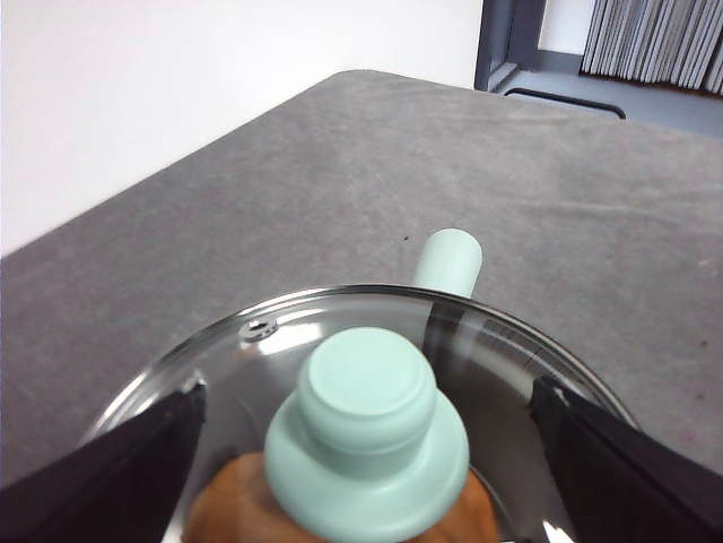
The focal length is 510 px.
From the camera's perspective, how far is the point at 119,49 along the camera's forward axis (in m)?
0.476

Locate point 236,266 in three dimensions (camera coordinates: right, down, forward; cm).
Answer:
(-11.3, -0.5, 43.4)

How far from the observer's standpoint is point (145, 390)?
168 millimetres

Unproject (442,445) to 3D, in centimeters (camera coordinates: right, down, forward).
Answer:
(1.7, 4.1, 12.1)

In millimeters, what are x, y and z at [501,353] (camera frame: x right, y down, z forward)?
(48, 30, 190)

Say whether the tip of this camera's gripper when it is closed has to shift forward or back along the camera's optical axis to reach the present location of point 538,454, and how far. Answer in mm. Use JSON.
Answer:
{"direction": "forward", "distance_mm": 51}

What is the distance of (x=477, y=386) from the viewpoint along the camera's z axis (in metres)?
0.191

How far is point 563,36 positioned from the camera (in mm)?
2888

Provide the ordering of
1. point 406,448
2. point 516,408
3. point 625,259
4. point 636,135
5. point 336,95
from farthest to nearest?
point 336,95 > point 636,135 > point 625,259 > point 516,408 > point 406,448

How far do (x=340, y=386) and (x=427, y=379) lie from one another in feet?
0.064

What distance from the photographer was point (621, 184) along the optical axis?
54.0 cm

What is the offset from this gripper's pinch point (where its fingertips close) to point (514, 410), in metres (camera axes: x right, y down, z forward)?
(0.050, 0.019, 0.060)

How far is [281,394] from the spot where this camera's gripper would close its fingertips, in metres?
0.077

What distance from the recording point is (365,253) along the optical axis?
44.9 centimetres

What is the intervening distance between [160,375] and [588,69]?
10.727 ft

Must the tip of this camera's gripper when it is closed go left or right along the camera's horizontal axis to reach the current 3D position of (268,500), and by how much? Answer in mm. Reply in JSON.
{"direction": "left", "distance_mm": 27}

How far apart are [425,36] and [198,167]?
0.633m

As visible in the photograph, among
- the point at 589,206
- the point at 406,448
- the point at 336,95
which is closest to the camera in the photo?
the point at 406,448

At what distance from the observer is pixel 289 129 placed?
2.085ft

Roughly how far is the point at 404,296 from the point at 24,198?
399 millimetres

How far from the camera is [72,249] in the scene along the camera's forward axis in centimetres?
45.0

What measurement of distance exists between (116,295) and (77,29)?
0.233 meters

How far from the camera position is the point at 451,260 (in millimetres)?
249

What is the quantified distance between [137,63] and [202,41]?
0.283 ft

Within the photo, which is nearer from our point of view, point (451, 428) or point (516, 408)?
point (451, 428)

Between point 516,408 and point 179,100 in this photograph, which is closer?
point 516,408

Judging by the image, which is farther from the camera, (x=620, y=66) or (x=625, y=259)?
(x=620, y=66)
